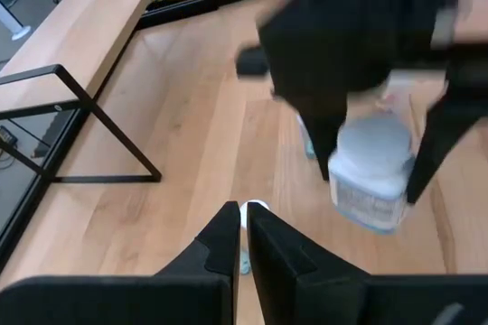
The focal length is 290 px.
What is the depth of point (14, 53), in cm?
350.3
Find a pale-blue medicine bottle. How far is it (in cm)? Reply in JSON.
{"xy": [368, 176], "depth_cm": 17.0}
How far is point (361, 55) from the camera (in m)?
0.104
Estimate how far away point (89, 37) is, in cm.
34.0
